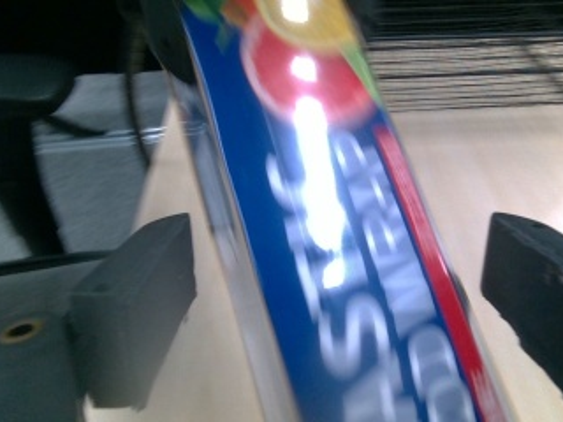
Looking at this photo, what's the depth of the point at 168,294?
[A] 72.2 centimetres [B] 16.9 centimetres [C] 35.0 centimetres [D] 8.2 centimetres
D
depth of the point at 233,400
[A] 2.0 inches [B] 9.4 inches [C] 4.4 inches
B
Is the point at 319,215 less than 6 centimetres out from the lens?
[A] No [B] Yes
A
